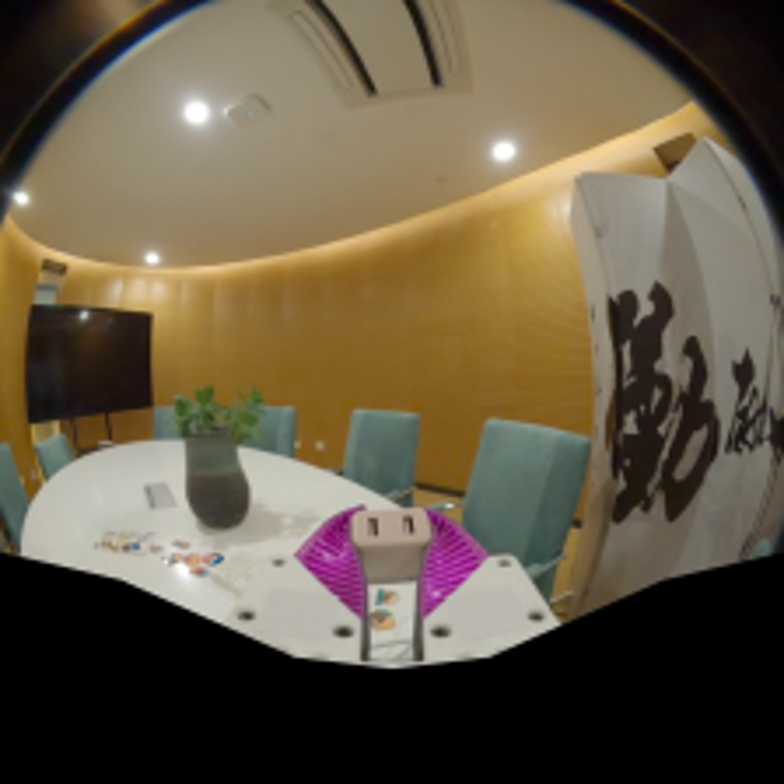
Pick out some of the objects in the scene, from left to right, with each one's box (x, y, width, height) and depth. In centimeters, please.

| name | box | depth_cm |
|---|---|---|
| teal upholstered chair | [154, 406, 28, 35] | 186.7 |
| green potted plant | [175, 385, 87, 143] | 67.3 |
| dark ceramic vase | [186, 430, 66, 98] | 67.1 |
| teal upholstered chair | [248, 406, 50, 52] | 191.6 |
| teal upholstered chair | [340, 410, 80, 98] | 157.8 |
| colorful sticker | [371, 609, 25, 21] | 40.8 |
| colorful sticker | [374, 588, 25, 18] | 47.9 |
| teal upholstered chair | [462, 420, 130, 178] | 88.3 |
| round ceiling light | [494, 140, 24, 21] | 150.2 |

